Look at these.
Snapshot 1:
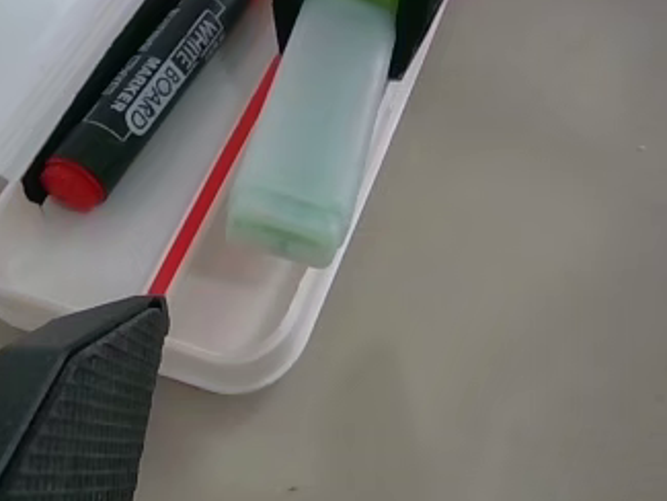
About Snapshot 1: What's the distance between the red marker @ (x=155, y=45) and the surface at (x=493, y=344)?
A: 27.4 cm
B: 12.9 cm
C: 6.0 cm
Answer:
B
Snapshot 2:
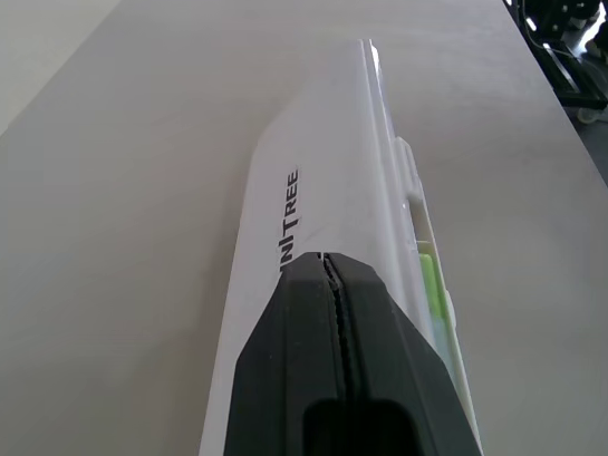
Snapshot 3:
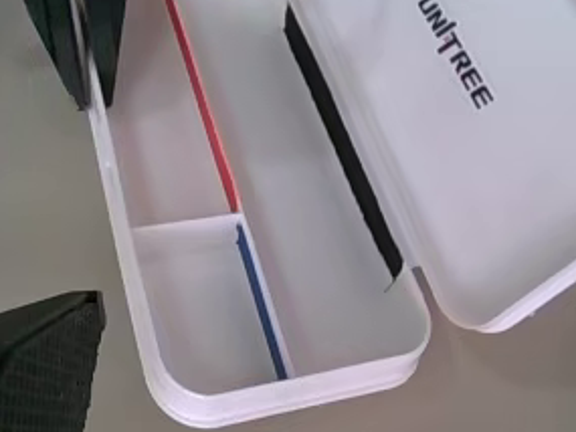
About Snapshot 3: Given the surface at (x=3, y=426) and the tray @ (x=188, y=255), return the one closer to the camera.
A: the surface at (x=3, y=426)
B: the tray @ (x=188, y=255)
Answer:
A
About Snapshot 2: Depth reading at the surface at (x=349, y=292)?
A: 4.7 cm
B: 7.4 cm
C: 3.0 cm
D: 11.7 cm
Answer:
B
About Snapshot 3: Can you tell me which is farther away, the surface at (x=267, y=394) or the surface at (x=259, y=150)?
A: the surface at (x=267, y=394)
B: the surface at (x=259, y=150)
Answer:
B
